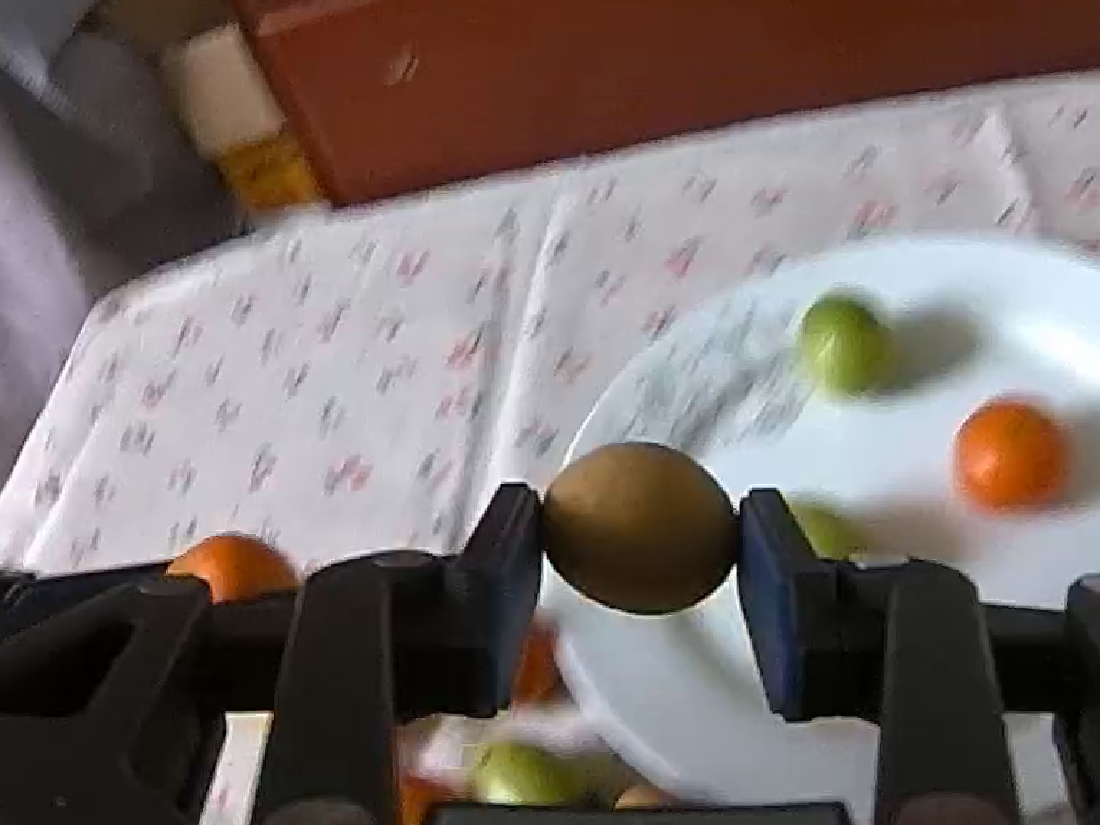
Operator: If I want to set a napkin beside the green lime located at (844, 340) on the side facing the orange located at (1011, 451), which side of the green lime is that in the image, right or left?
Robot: right
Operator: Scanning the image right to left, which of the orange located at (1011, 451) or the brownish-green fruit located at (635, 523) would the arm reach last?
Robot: the brownish-green fruit
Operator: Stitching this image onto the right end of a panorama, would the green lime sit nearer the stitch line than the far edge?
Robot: no
